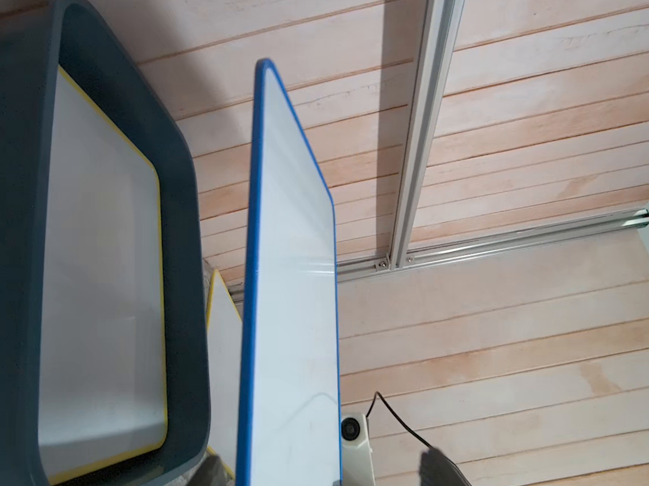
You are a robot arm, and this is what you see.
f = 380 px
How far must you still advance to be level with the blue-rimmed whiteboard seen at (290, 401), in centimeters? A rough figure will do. 10 centimeters
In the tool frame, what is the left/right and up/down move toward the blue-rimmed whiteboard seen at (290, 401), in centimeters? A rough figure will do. 2 centimeters to the left, then 9 centimeters down
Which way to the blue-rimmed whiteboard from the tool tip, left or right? left
